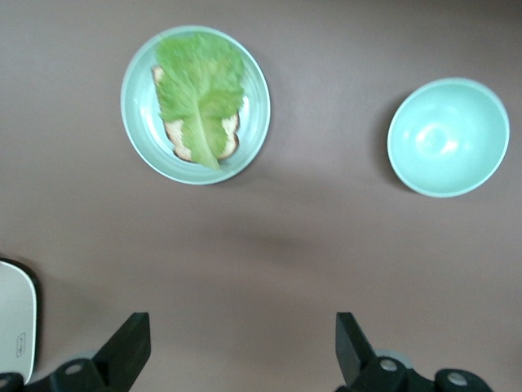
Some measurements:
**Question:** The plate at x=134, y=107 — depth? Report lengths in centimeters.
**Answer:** 42.9 centimeters

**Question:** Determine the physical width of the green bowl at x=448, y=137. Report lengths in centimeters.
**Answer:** 13.7 centimeters

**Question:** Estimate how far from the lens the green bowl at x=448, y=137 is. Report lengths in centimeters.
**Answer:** 40.4 centimeters

